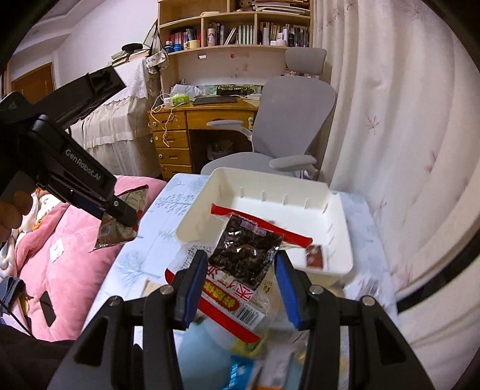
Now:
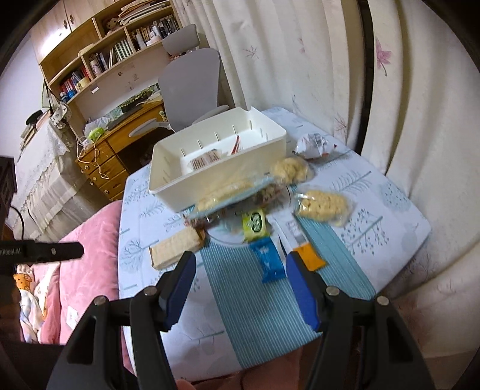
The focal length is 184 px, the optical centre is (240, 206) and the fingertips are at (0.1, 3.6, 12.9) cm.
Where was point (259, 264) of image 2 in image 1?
[226, 379]
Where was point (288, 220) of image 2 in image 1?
[283, 358]
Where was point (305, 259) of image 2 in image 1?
out of view
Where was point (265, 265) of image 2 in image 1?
[229, 383]
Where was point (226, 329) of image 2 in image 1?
out of view
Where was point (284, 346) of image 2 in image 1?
out of view
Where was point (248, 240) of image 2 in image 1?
[234, 351]
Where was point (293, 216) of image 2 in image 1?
[290, 357]
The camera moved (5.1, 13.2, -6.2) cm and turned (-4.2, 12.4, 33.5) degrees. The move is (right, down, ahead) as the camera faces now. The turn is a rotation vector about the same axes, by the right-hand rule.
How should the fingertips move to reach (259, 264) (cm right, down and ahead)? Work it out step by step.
Same point in image 1: (226, 379)
Lens distortion: too large to triangulate
Depth by eye: about 28.6 cm
Right of the camera: about 3.0 cm
Down from the camera: about 9.3 cm
Offset = (right, down, depth) - fingertips = (3.0, 9.3, 28.6) - (0.1, 3.6, 12.9) = (2.9, 5.7, 15.7) cm
Between the fingers? no
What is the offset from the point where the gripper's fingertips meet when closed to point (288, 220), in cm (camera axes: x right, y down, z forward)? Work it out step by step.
Same point in image 1: (283, 358)
Lens distortion: too large to triangulate
Depth by eye: about 30.3 cm
Right of the camera = (x - centre x) * depth / focal length = (288 - 240) * 30.3 / 184 = 7.9 cm
Down from the camera = (y - centre y) * depth / focal length = (220 - 206) * 30.3 / 184 = 2.3 cm
Offset = (right, down, depth) - fingertips = (7.9, 2.3, 30.3) - (0.1, 3.6, 12.9) = (7.8, -1.3, 17.4) cm
Between the fingers? no
